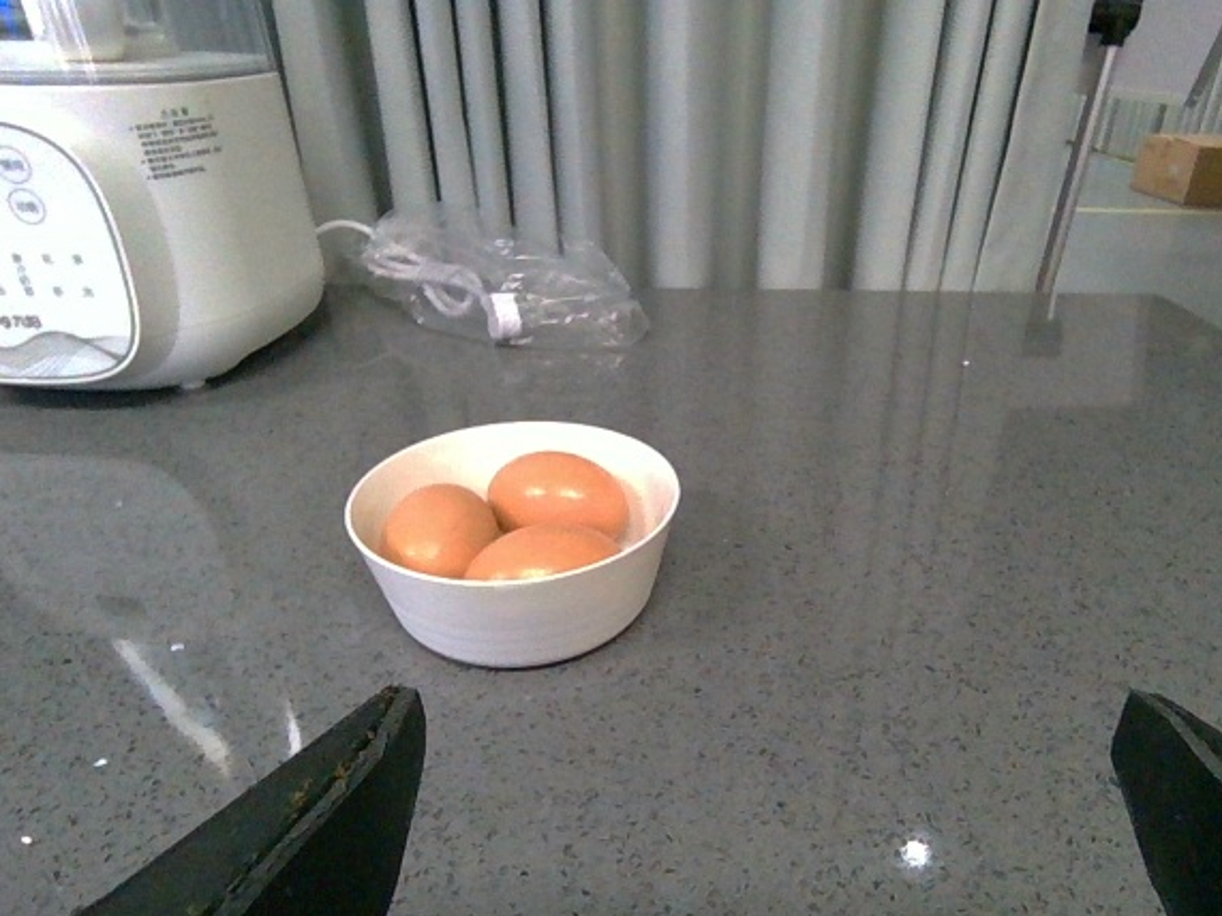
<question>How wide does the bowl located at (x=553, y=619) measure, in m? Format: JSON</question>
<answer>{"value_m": 0.10}</answer>
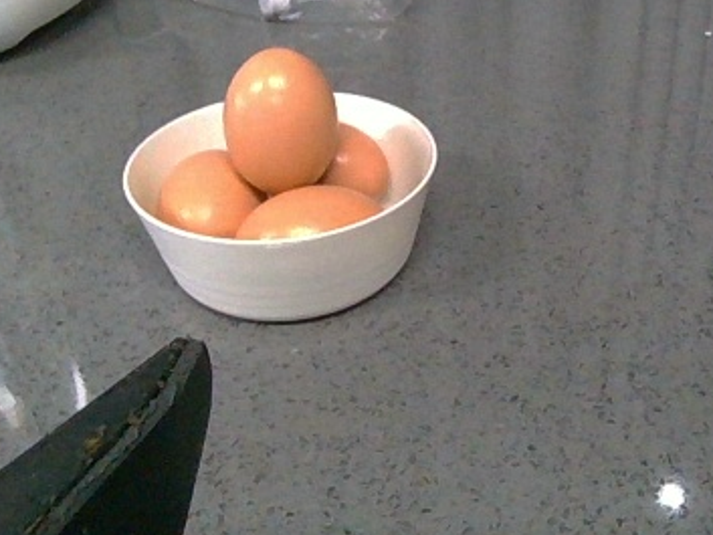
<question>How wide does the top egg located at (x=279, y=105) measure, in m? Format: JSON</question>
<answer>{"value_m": 0.04}</answer>
